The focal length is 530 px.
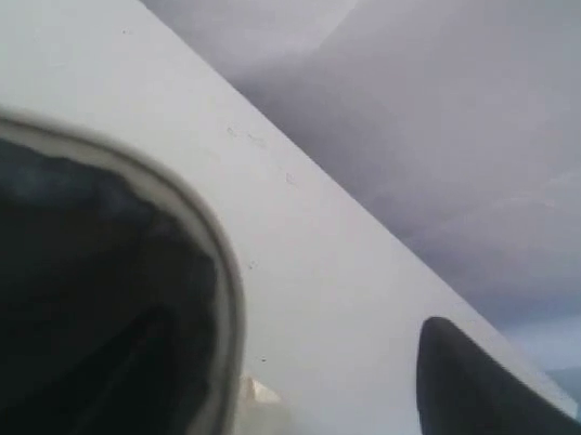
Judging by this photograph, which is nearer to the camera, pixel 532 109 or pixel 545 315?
pixel 532 109

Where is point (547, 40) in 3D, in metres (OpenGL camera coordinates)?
(0.190, 0.131, -0.392)

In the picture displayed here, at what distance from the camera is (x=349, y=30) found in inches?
18.34

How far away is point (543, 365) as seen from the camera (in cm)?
67.5

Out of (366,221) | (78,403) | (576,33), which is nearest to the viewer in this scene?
(78,403)

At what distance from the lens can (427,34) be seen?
0.43 meters

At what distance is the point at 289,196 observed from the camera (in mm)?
483

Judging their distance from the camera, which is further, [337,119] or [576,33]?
[337,119]

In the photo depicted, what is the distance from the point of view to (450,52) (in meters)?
0.43

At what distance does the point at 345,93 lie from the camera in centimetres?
51.9

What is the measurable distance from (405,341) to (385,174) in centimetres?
17.9

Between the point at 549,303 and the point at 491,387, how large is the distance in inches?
22.82

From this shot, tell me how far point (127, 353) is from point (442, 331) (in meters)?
0.06

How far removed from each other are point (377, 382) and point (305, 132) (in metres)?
0.27

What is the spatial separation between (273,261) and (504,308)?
340mm

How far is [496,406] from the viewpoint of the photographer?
82 millimetres

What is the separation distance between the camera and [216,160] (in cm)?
45.4

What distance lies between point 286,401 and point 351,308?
104 millimetres

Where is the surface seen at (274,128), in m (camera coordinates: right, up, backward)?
(-0.015, 0.084, -0.500)

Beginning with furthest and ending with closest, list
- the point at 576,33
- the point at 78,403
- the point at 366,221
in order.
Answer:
the point at 366,221 → the point at 576,33 → the point at 78,403

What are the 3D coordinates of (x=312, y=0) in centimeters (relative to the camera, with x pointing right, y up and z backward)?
(1.9, 18.9, -46.3)

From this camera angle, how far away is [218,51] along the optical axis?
555 mm
